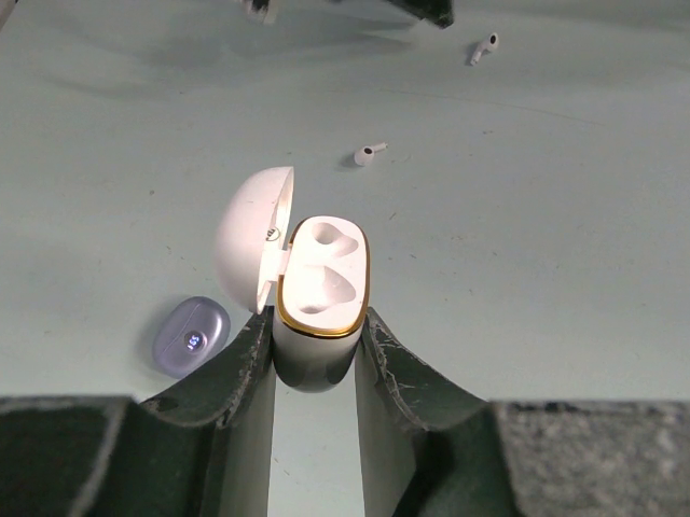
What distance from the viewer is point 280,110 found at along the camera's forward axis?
420 mm

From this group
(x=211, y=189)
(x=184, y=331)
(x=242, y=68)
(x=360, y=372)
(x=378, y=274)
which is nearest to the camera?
(x=360, y=372)

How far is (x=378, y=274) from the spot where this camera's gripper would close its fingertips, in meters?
0.219

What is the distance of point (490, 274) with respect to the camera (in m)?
0.359

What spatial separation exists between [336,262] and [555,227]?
29.5 cm

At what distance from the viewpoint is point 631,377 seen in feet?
1.080

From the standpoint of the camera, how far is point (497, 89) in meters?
0.410

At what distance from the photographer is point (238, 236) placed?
103mm

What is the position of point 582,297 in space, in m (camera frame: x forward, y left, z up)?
(0.349, -0.175, -0.029)

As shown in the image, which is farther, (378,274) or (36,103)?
(36,103)

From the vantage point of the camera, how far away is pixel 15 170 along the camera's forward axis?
1.394 feet

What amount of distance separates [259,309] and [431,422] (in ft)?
0.187

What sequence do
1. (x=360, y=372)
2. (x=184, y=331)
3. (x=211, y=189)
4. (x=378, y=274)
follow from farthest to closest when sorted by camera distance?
(x=211, y=189) > (x=378, y=274) > (x=184, y=331) > (x=360, y=372)

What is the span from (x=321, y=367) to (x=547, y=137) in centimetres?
35.2

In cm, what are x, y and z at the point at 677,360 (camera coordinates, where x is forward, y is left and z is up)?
(33.1, -23.2, -7.1)

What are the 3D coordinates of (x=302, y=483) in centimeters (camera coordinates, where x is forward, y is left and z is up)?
(32.3, 3.0, -15.8)

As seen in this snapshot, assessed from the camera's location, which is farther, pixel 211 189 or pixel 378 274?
pixel 211 189

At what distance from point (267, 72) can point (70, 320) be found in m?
0.282

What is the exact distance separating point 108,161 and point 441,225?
1.005 feet

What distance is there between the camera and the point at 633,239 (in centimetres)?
36.0

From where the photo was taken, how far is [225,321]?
34.7 centimetres

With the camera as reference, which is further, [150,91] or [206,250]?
[150,91]

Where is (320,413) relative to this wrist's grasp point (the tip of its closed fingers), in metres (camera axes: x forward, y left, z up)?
(0.187, 0.010, -0.093)

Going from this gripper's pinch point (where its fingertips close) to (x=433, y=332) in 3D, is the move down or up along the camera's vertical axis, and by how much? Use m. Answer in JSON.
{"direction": "down", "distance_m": 0.036}

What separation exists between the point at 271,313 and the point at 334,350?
3.2 cm

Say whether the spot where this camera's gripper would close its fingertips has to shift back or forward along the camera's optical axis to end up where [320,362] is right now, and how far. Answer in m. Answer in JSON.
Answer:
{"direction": "back", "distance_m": 0.037}

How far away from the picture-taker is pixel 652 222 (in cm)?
36.3
